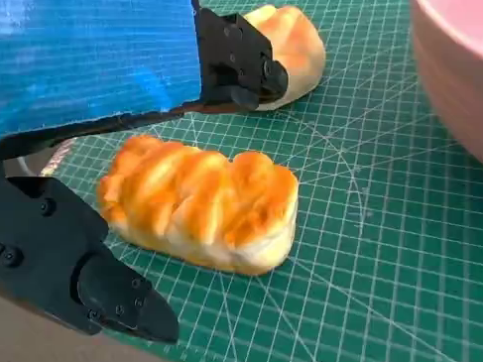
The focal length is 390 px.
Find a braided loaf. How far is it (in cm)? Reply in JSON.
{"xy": [198, 212], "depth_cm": 18.8}
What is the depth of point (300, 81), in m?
0.257
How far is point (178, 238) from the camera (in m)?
0.192
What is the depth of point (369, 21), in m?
0.314
